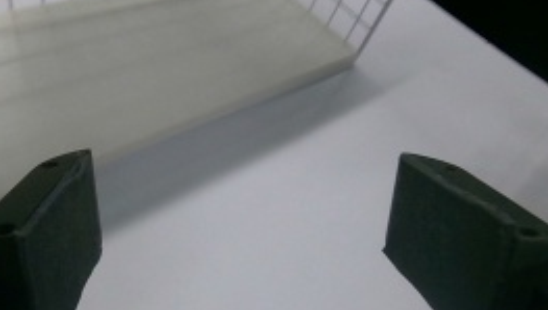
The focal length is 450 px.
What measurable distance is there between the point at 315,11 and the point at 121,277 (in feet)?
1.217

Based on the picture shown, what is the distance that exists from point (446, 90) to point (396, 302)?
275mm

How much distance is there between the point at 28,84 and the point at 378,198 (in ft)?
0.851

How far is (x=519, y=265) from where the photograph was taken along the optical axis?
0.079 metres

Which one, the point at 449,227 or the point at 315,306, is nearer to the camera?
the point at 449,227

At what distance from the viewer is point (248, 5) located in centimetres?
44.1

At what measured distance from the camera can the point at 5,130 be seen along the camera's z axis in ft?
0.831

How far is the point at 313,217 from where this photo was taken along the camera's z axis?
31.4cm

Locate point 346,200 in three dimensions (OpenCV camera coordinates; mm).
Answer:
(52, 34, 336)

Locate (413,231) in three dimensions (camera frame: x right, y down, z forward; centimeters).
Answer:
(3.1, 1.8, 10.6)

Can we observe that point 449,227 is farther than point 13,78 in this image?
No

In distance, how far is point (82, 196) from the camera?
9.2 centimetres

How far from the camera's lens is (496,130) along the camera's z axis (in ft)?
1.565

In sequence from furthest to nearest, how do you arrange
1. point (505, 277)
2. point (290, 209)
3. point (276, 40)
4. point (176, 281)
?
point (276, 40) > point (290, 209) > point (176, 281) > point (505, 277)

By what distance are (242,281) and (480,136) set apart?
30.3 centimetres

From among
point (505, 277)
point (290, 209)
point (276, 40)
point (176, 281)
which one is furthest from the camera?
point (276, 40)

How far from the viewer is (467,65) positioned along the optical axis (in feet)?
1.802

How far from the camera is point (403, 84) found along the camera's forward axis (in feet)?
1.551

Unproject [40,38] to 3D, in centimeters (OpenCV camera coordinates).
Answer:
(-16.8, -8.5, 31.4)

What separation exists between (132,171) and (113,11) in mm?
155

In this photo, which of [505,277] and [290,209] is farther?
[290,209]

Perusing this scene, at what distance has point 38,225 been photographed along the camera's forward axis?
0.070 metres

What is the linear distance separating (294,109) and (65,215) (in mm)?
312
